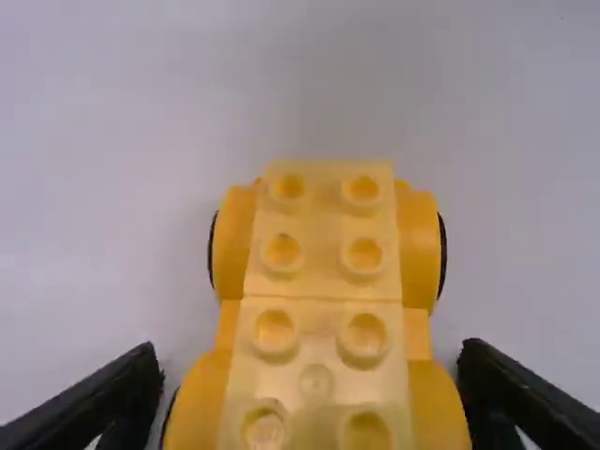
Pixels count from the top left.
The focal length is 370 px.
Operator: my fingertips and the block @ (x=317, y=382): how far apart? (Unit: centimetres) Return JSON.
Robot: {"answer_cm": 3.2}
